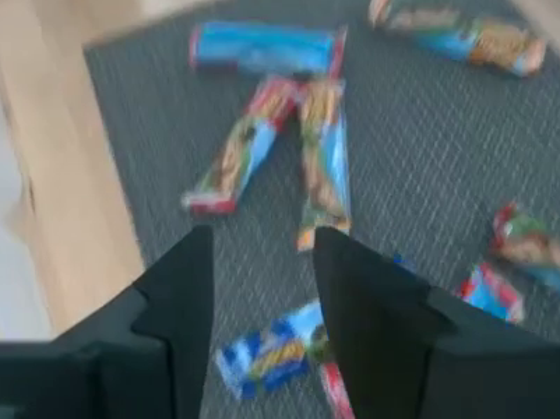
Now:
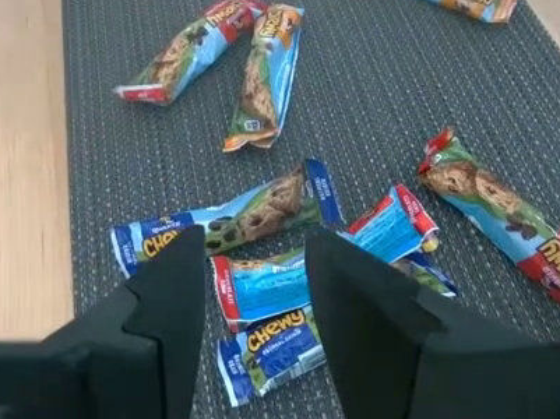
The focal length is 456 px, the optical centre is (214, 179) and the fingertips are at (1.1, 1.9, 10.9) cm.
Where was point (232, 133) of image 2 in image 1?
[304, 226]
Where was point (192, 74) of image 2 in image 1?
[250, 173]
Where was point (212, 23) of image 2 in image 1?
[261, 118]
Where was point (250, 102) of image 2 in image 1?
[317, 196]
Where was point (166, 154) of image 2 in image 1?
[242, 257]
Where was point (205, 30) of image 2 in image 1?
[255, 127]
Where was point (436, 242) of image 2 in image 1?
[522, 314]
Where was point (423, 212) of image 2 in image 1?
[506, 287]
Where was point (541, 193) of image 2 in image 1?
out of view
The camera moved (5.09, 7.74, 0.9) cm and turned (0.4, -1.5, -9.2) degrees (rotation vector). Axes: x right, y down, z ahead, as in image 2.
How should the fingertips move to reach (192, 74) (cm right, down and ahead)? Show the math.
Match in image 1: (250, 173)
Lens distortion: small
Without the rotation = (250, 173) rotated by (-0.4, 1.5, 9.2) degrees = (262, 183)
Parallax in y = 183 − 74 = 109 px
Pixels from centre = 183 − 179 = 4 px
Depth = (focal length × move down − pixels from centre × move ahead) / parallax = (456 × 7.74 − 4 × 0.9) / 109 = (3529.44 − 3.6) / 109 = 3525.84 / 109 = 32.3 cm
Right of the camera = (x − centre x) × depth / focal length = (192 − 214) × 32.3 / 456 = -1.6 cm
Down from the camera = (y − centre y) × depth / focal length = (74 − 179) × 32.3 / 456 = -7.4 cm
From the fingertips = (right, down, depth) − fingertips = (-1.6, -7.4, 32.3) − (1.1, 1.9, 10.9) = (-2.7, -9.3, 21.4) cm
If I closed now, would that point be between the fingertips? no
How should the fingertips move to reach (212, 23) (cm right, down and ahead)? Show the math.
Match in image 1: (261, 118)
Lens distortion: small
Without the rotation = (261, 118) rotated by (-0.4, 1.5, 9.2) degrees = (282, 130)
Parallax in y = 130 − 23 = 107 px
Pixels from centre = 130 − 179 = -49 px
Depth = (focal length × move down − pixels from centre × move ahead) / parallax = (456 × 7.74 − (-49) × 0.9) / 107 = (3529.44 − (-44.1)) / 107 = 3573.54 / 107 = 33.4 cm
Right of the camera = (x − centre x) × depth / focal length = (212 − 214) × 33.4 / 456 = -0.1 cm
Down from the camera = (y − centre y) × depth / focal length = (23 − 179) × 33.4 / 456 = -11.4 cm
From the fingertips = (right, down, depth) − fingertips = (-0.1, -11.4, 33.4) − (1.1, 1.9, 10.9) = (-1.2, -13.3, 22.5) cm
If I closed now, would that point be between the fingertips? no
